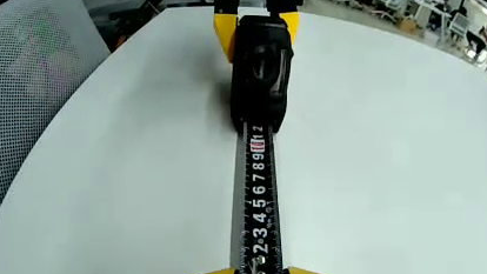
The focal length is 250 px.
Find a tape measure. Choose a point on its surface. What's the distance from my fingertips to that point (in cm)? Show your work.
Where the fingertips would meet: at (269, 259), depth ≈ 12.5 cm
Tape measure: at (260, 259), depth ≈ 12.4 cm
Forward = object depth - fingertip depth = 12.4 - 12.5 = -0.1 cm
Right of the fingertips ≈ -0.5 cm
Down from the fingertips ≈ -0.1 cm
Distance = √(forward² + right² + down²) = √((-0.1)² + (-0.5)² + (-0.1)²) = 0.5 cm
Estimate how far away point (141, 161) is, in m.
0.176
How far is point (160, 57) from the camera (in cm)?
30.5
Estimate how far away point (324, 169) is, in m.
0.190
